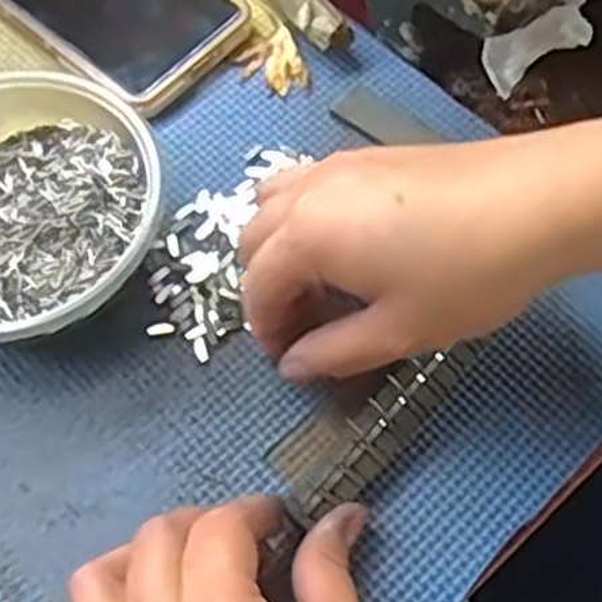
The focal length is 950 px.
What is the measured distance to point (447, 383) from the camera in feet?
1.16

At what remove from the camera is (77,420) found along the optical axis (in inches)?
14.34

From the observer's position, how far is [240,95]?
43.0 cm

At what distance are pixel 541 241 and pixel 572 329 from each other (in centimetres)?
9.6

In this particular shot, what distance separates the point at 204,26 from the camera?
0.43m

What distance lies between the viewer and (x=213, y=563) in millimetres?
277

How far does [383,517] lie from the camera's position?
33.5 centimetres

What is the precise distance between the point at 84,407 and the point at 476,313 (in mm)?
159

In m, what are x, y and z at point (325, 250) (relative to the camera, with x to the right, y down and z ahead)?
(0.008, -0.016, 0.297)

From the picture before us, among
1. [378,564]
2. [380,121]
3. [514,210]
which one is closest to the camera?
[514,210]

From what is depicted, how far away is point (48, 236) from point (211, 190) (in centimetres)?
7.2

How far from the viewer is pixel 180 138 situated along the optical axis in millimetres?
421

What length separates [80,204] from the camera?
375mm

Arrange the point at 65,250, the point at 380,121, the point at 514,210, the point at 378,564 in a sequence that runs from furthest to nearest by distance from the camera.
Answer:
the point at 380,121 → the point at 65,250 → the point at 378,564 → the point at 514,210

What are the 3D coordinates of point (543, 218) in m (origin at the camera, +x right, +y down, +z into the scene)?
(0.072, -0.025, 0.281)

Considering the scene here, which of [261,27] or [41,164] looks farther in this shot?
[261,27]

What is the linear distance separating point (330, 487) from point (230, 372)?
63mm

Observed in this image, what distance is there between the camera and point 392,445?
342 mm

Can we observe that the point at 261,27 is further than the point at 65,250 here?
Yes

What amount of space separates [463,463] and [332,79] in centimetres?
18.5

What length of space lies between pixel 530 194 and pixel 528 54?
0.484ft

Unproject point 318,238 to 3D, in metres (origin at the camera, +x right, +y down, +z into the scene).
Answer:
(0.006, -0.019, 0.297)

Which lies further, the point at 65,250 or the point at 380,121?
the point at 380,121
